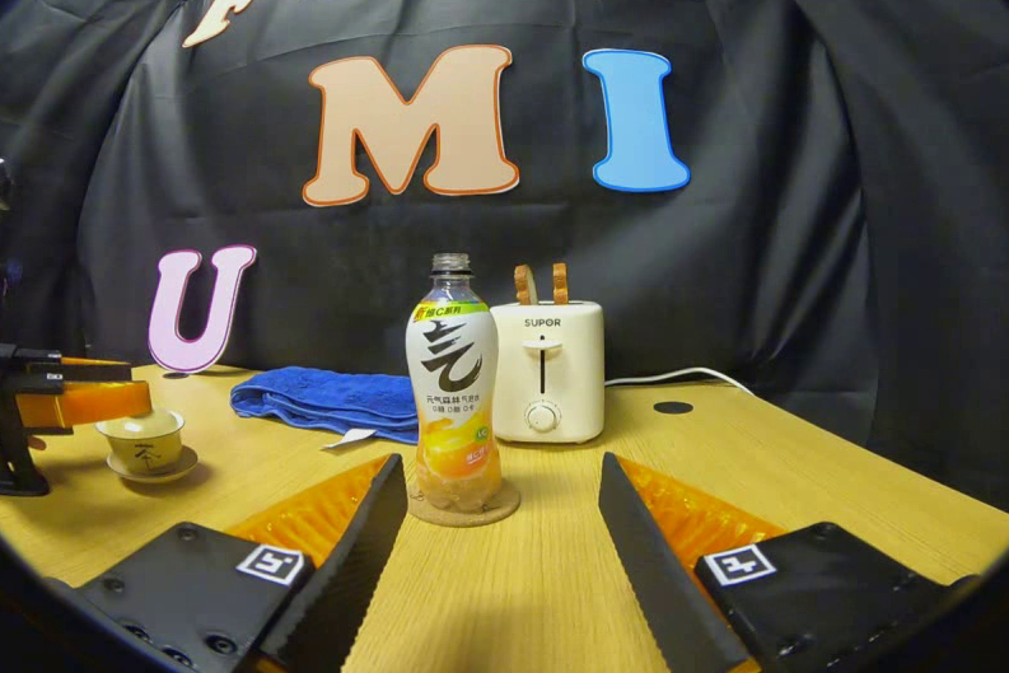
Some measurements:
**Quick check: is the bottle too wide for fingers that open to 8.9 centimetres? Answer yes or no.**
no

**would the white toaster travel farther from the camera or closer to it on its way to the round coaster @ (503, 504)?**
closer

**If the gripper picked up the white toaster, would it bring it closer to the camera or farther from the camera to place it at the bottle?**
closer

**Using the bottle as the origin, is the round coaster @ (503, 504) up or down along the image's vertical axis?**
down

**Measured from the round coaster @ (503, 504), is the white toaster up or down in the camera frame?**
up

